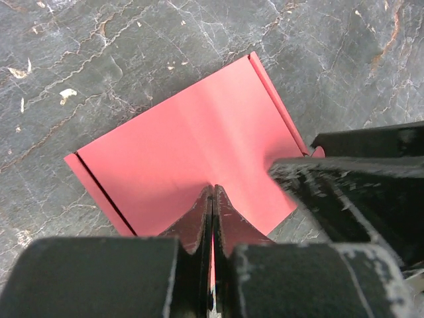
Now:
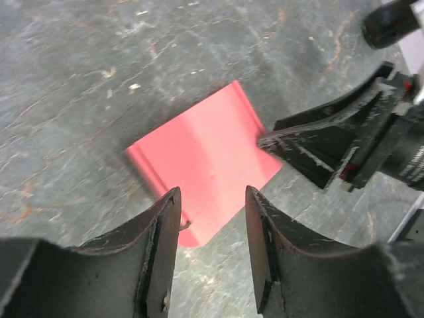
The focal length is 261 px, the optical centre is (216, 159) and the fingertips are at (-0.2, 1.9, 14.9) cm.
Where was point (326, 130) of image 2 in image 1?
[405, 181]
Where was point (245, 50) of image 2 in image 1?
[256, 30]
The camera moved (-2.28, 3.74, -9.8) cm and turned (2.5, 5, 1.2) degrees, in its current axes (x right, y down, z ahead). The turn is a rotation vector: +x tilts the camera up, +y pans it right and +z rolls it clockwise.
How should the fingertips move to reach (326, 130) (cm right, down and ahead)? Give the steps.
Match in image 1: (405, 181)
Lens distortion: small
With the camera's turn undone = (405, 181) rotated by (-2.5, -5, -1.2) degrees = (373, 187)
Shift in y = 187 - 130 = 57 px
Pixels from centre = 187 - 159 = 28 px
Depth = (focal length * move down - pixels from centre * move ahead) / shift = (261 * 3.74 - 28 * (-9.8)) / 57 = (976.14 - (-274.4)) / 57 = 1250.54 / 57 = 21.9 cm
Right of the camera: about 9.4 cm
Down from the camera: about -2.5 cm
Offset = (right, down, depth) - fingertips = (9.4, -2.5, 21.9) - (-0.2, 1.9, 14.9) = (9.6, -4.4, 7.0) cm
Between the fingers? no
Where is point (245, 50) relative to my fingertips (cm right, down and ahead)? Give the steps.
Match in image 1: (256, 30)
Lens distortion: small
With the camera's turn undone = (256, 30) rotated by (-2.5, -5, -1.2) degrees = (230, 44)
Shift in x = 230 - 245 = -15 px
Pixels from centre = 230 - 216 = 14 px
Depth = (focal length * move right - pixels from centre * move ahead) / shift = (261 * (-2.28) - 14 * (-9.8)) / (-15) = (-595.08 - (-137.2)) / (-15) = -457.88 / (-15) = 30.5 cm
Right of the camera: about 3.5 cm
Down from the camera: about -12.9 cm
Offset = (right, down, depth) - fingertips = (3.5, -12.9, 30.5) - (-0.2, 1.9, 14.9) = (3.7, -14.8, 15.6) cm
Between the fingers? no
